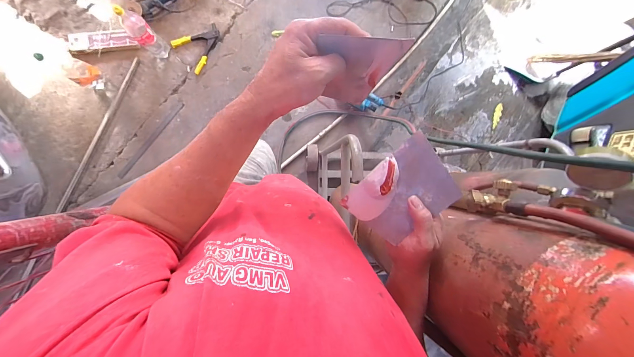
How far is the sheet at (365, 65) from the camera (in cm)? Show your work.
Edge pixels: (316, 41), (414, 41)
True span ≈ 12.6 cm
Span in pixels = 414 - 316 = 98 px
Focal length ≈ 270 px
Depth = focal length * true span / span in pixels = 270 * 12.6 / 98 = 34.7 cm
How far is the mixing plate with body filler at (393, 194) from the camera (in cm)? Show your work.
Edge pixels: (349, 212), (430, 142)
True span ≈ 14.2 cm
Span in pixels = sqrt((430 - 349)^2 + (212 - 142)^2) = 107 px
Depth = focal length * true span / span in pixels = 270 * 14.2 / 107 = 35.8 cm
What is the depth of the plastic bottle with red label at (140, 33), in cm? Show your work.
Edge pixels: (112, 3), (163, 58)
True span ≈ 34.9 cm
Span in pixels = sqrt((163 - 112)^2 + (58 - 3)^2) = 75 px
Depth = focal length * true span / span in pixels = 270 * 34.9 / 75 = 125.6 cm
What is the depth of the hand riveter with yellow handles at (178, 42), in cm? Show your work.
Edge pixels: (214, 23), (196, 75)
True span ≈ 28.7 cm
Span in pixels = sqrt((214 - 196)^2 + (75 - 23)^2) = 55 px
Depth = focal length * true span / span in pixels = 270 * 28.7 / 55 = 140.9 cm
